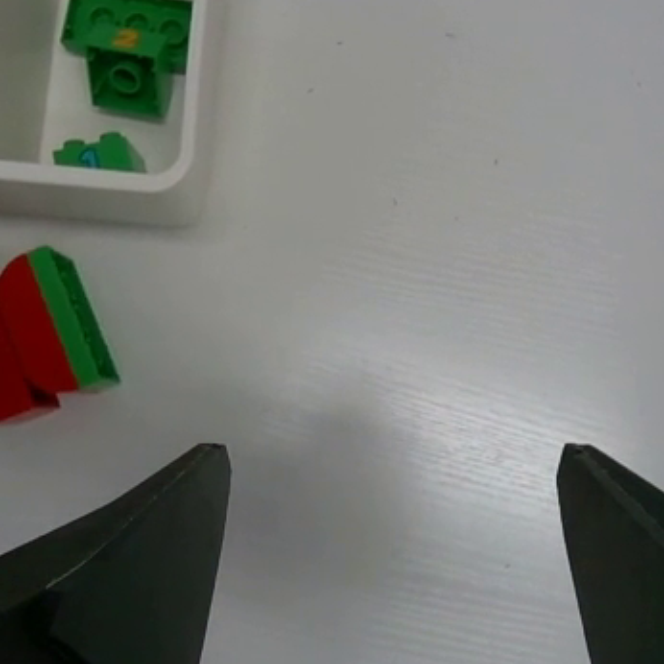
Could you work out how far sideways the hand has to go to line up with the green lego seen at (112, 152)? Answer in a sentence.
The sideways correction needed to align the end effector with the green lego seen at (112, 152) is 121 millimetres left.
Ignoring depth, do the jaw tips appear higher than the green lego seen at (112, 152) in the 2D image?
No.
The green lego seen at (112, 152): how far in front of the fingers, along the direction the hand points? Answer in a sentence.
For the fingertips to be even with the green lego seen at (112, 152), the arm must advance 195 millimetres.
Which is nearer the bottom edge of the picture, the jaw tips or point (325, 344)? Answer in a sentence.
The jaw tips are nearer the bottom of the picture than point (325, 344).
